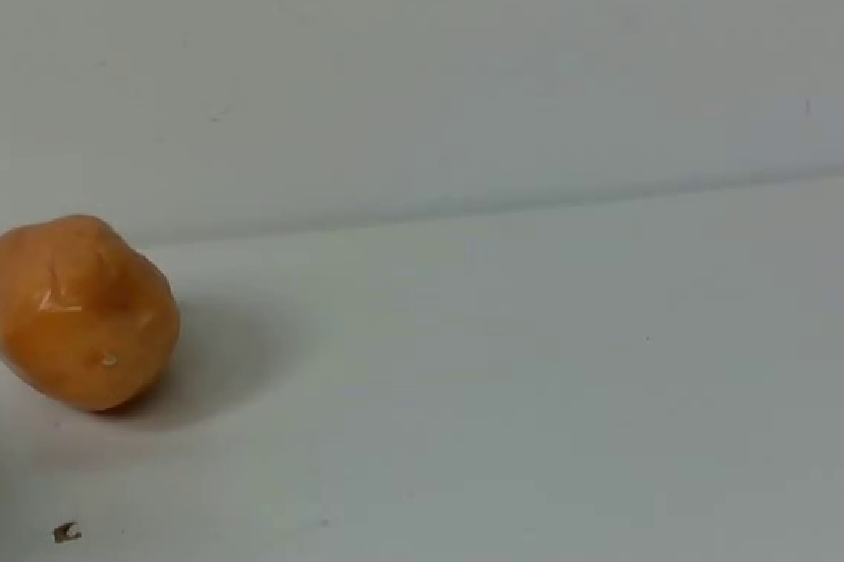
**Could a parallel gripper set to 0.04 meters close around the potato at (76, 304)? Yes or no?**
no

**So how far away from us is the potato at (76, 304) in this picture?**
Approximately 38.9 centimeters.

